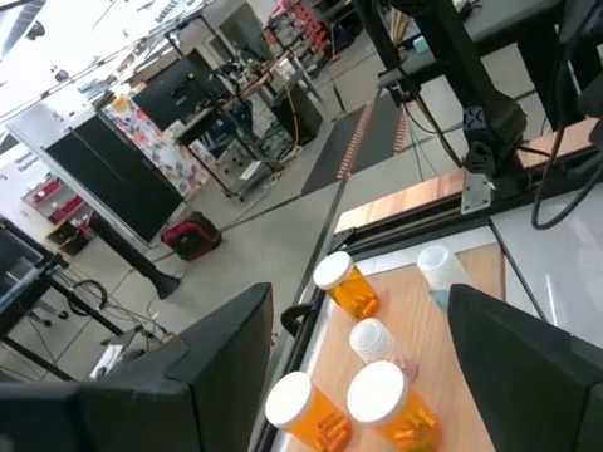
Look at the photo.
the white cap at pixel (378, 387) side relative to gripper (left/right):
right
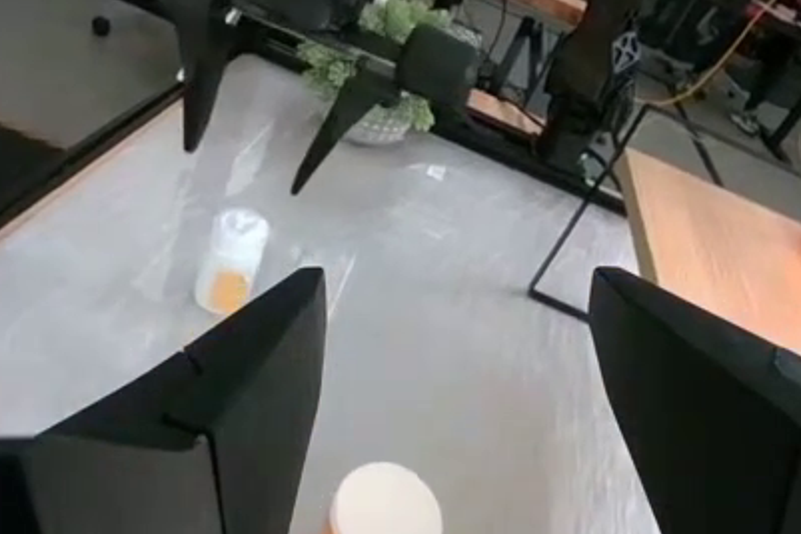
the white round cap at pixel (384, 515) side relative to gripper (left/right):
left
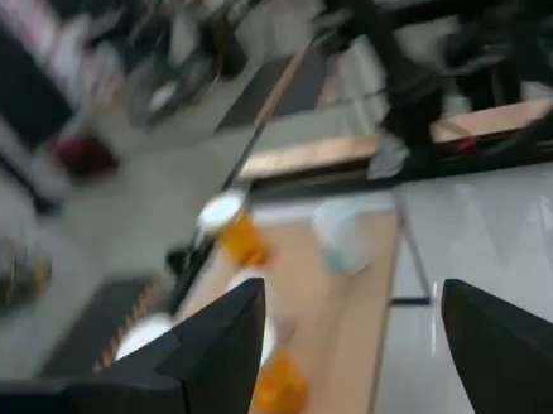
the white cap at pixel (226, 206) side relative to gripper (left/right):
left
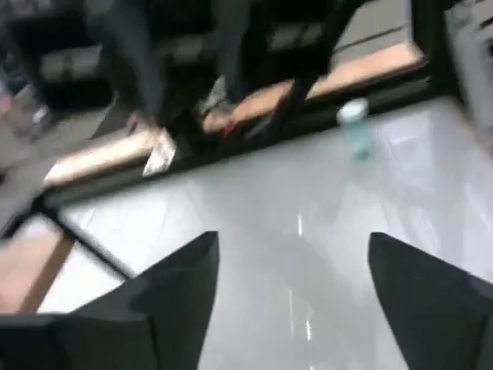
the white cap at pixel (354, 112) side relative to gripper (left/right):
right
